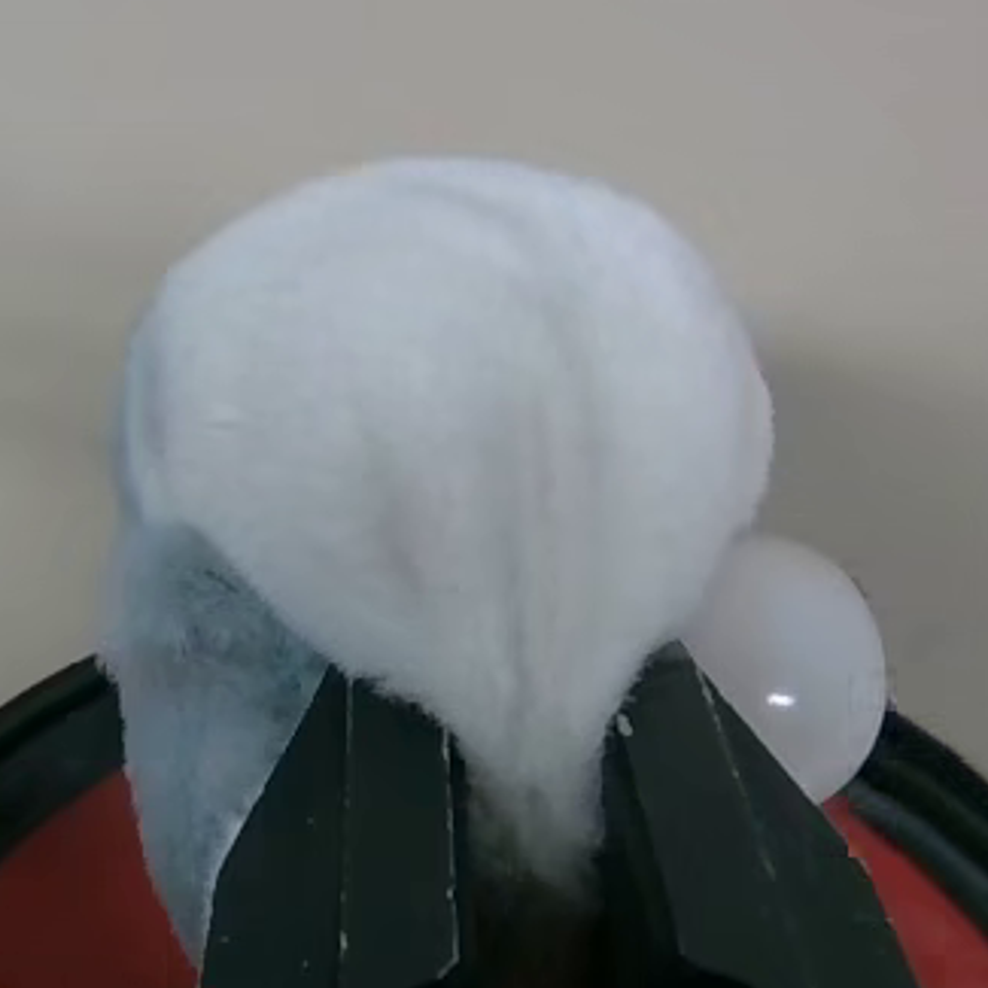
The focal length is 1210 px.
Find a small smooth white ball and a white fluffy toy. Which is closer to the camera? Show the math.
Small smooth white ball: at (782, 636), depth ≈ 9.3 cm
White fluffy toy: at (445, 424), depth ≈ 7.2 cm
Compare the depths: 7.2 < 9.3
Closer: white fluffy toy
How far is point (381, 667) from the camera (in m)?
0.071
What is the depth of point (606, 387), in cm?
7.5
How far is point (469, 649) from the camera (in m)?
0.070
